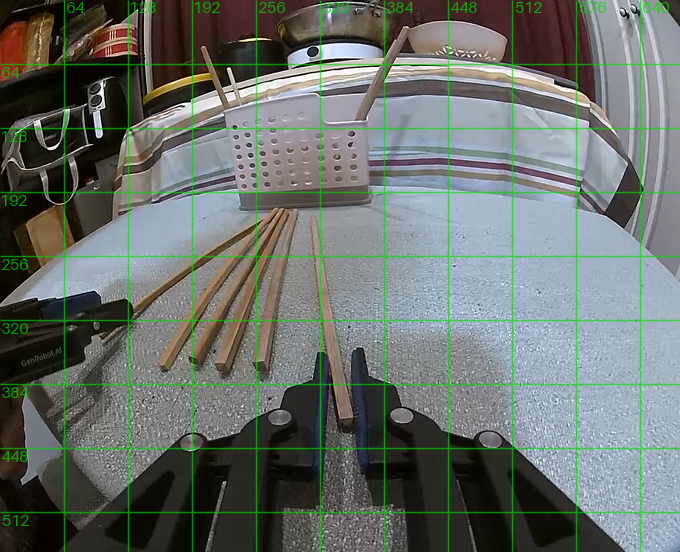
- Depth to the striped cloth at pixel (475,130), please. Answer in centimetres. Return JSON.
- {"estimate_cm": 42.1}
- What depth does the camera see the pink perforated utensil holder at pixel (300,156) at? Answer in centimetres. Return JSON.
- {"estimate_cm": 33.4}
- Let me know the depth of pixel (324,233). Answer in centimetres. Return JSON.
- {"estimate_cm": 27.5}
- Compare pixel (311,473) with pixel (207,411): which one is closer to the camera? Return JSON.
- {"estimate": "pixel (311,473)"}
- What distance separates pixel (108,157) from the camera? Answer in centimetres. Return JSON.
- {"estimate_cm": 78.9}
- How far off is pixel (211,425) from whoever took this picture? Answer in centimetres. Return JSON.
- {"estimate_cm": 10.5}
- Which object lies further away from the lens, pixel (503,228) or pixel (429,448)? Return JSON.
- {"estimate": "pixel (503,228)"}
